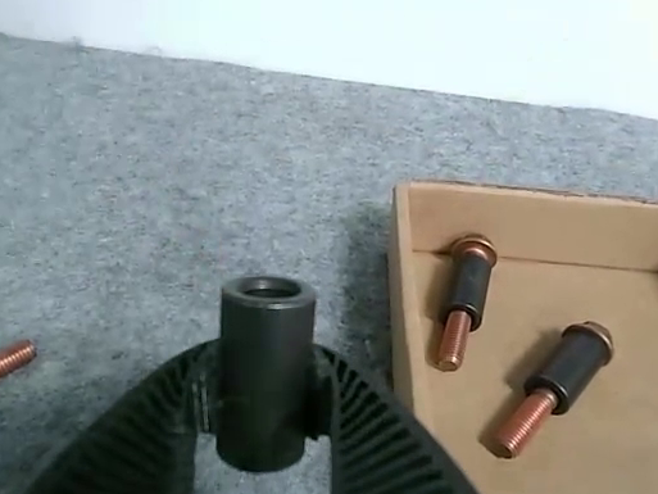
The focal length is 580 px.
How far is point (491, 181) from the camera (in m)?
0.34
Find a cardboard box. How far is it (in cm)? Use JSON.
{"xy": [602, 480], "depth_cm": 20.2}
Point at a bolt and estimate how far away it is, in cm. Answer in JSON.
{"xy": [473, 252], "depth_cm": 26.7}
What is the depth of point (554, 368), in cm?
22.0
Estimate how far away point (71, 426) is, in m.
0.21
